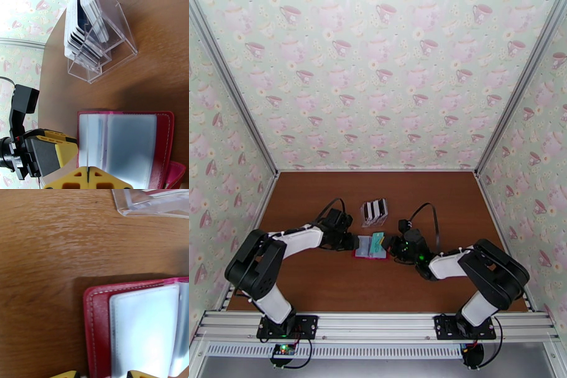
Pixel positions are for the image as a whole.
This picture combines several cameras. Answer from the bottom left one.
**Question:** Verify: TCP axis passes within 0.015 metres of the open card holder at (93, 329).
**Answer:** No

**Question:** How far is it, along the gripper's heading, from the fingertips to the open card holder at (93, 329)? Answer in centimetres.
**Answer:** 0.9

